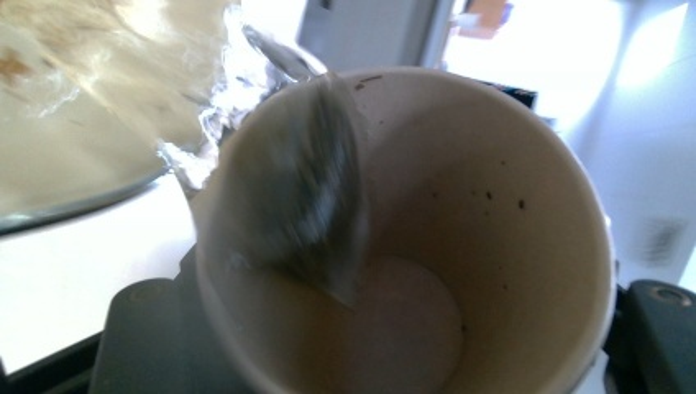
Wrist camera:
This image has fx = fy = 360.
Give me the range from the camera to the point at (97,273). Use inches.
9.6

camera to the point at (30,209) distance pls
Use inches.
7.5

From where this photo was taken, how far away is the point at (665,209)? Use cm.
204.5

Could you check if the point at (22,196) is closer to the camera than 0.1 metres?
no

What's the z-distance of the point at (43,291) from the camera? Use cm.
21.0

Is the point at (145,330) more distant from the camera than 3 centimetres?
yes

